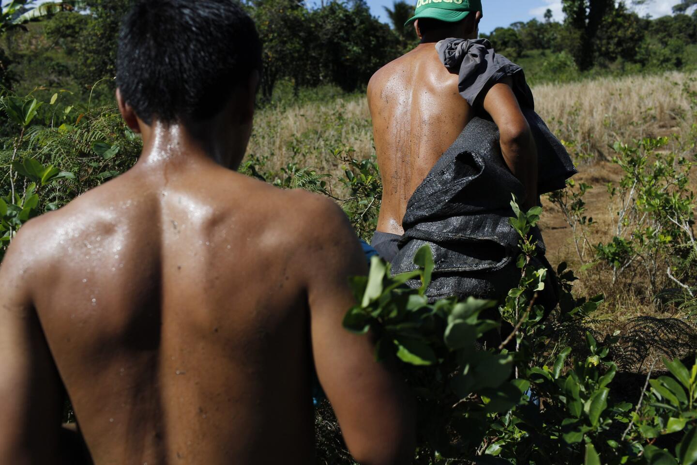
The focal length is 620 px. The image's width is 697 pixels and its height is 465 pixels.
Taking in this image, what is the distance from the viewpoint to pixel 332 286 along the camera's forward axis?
3.47 ft

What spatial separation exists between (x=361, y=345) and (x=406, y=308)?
0.33 ft

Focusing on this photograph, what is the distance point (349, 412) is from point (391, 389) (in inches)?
3.3

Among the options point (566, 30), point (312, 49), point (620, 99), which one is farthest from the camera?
point (566, 30)

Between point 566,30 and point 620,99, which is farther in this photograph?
point 566,30

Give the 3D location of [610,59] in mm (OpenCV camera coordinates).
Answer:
(12860, -8482, 30328)

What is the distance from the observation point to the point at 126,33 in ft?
3.74

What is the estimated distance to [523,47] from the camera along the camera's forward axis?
49031mm

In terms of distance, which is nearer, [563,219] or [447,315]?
[447,315]

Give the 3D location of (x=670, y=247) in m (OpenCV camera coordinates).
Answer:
(2.06, 0.09, 3.96)

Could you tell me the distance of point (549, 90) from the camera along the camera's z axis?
12.7m

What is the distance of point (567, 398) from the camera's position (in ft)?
4.89

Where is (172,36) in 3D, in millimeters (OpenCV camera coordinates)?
(-310, -345, 1083)

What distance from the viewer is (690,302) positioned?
9.75ft

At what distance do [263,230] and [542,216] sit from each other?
19.1 feet

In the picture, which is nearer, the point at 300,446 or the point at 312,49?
the point at 300,446

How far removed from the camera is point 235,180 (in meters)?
1.10

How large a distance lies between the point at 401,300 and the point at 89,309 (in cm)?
53

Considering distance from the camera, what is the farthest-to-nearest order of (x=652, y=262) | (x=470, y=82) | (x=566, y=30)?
1. (x=566, y=30)
2. (x=652, y=262)
3. (x=470, y=82)

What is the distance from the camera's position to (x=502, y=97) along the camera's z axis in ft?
7.39

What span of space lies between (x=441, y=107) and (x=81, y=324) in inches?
68.7

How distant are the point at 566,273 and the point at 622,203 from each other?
8.73 ft

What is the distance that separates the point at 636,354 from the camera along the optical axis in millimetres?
3219
